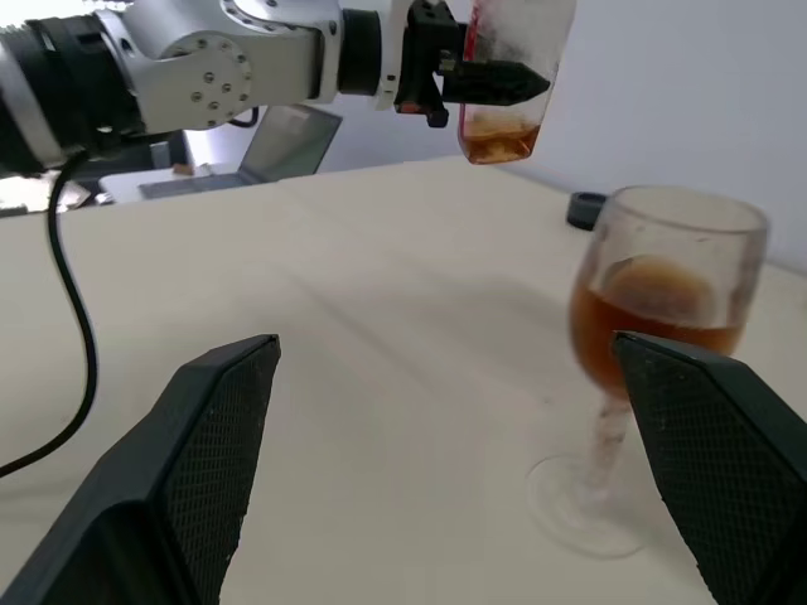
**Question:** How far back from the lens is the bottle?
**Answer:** 31.1 cm

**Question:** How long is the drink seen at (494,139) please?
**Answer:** 5.6 cm

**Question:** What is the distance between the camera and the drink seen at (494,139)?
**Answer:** 35.8 cm

